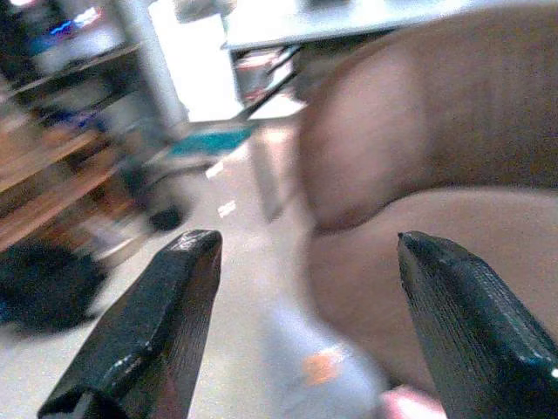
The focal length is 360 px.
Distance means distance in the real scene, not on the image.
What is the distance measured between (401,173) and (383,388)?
0.478 meters

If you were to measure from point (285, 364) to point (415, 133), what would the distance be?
0.566 m

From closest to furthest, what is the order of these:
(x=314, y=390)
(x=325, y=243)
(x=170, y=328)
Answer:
(x=170, y=328)
(x=314, y=390)
(x=325, y=243)

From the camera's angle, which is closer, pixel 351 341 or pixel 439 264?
pixel 439 264

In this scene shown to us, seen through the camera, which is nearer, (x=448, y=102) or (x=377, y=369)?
(x=377, y=369)

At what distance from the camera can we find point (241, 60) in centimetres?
112.3

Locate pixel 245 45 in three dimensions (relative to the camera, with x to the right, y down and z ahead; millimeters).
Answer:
(-118, -508, 1079)

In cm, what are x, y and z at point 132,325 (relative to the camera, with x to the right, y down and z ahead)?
(-2.6, 1.9, 6.0)

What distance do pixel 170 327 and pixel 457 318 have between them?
5.5cm

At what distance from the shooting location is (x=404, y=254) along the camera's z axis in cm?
10.0

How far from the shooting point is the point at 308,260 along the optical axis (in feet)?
2.472

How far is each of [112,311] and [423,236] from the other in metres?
0.078

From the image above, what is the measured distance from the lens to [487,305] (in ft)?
0.212

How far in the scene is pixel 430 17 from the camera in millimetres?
927

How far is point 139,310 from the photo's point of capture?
63mm

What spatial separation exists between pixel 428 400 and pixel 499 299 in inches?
20.91

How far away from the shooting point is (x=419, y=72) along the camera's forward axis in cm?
79.0

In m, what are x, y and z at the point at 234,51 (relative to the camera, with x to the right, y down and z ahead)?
(-0.156, -0.502, 1.100)

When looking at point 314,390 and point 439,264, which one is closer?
point 439,264

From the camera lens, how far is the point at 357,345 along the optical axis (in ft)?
1.899

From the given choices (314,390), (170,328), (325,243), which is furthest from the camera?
(325,243)

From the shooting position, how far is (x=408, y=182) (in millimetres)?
843
